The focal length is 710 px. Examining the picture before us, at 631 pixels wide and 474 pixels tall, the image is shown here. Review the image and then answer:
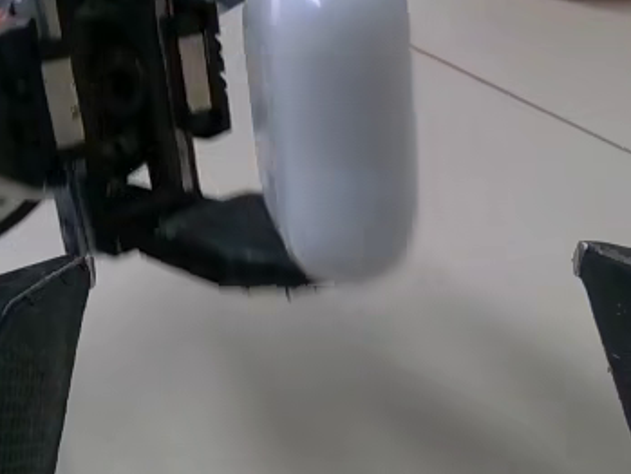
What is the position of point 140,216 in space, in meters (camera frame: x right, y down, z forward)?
(-0.041, -0.005, 0.162)

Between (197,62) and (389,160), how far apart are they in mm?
88

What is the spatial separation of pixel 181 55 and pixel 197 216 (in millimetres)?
39

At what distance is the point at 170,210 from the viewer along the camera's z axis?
16.8 centimetres

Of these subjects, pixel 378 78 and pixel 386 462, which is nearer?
pixel 378 78

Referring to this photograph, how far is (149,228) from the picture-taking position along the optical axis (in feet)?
0.54

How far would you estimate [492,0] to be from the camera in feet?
1.49

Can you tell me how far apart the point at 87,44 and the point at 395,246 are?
0.277ft

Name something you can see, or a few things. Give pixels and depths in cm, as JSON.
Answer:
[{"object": "case", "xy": [331, 111], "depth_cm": 9.3}]

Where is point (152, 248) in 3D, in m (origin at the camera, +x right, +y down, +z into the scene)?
(-0.039, 0.003, 0.167)

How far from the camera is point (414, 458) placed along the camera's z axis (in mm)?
254

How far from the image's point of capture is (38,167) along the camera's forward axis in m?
0.15

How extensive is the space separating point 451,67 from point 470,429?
239 mm

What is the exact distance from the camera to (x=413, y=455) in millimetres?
255

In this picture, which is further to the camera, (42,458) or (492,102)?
(492,102)

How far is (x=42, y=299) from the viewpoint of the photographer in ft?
0.27

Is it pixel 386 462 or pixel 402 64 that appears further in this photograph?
pixel 386 462

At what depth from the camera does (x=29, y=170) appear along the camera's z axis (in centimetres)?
14.8
